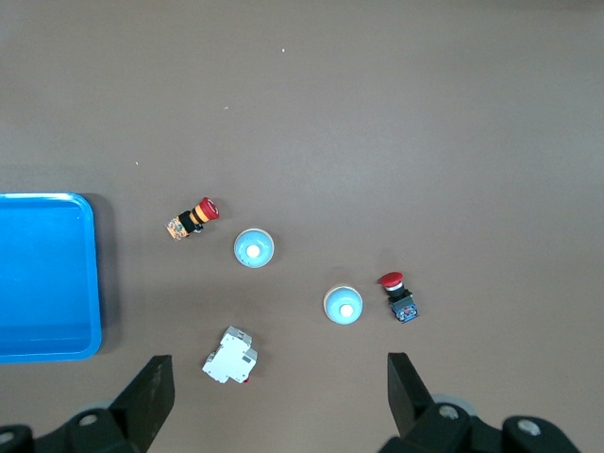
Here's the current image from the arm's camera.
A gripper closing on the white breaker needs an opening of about 0.061 m.
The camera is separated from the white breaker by 0.576 m.
